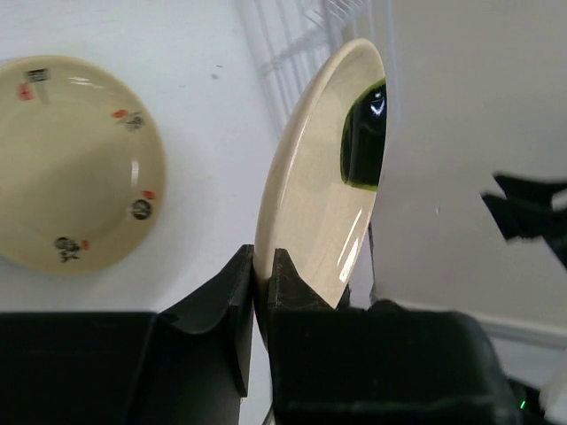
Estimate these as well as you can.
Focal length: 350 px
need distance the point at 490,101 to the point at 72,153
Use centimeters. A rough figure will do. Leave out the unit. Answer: 72
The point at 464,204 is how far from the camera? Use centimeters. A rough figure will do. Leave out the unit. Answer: 80
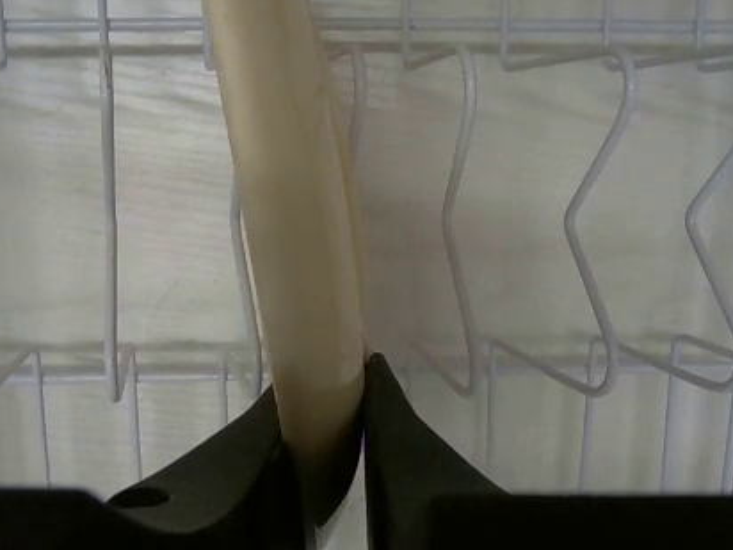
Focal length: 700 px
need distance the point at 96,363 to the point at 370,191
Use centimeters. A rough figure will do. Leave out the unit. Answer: 12
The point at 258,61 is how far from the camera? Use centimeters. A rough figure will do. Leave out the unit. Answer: 10
